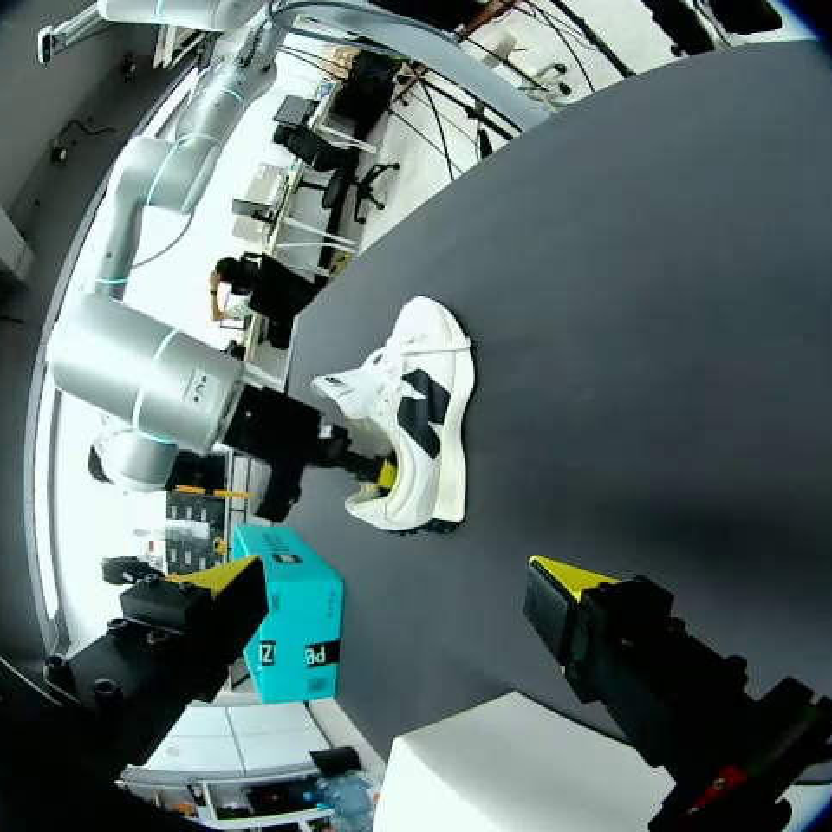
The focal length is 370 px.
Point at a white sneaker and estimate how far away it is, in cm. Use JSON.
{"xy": [409, 390], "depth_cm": 38.7}
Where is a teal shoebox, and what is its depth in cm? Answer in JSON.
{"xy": [290, 654], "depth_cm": 55.9}
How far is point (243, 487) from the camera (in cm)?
314.9
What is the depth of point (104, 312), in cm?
23.4
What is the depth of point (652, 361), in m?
0.234
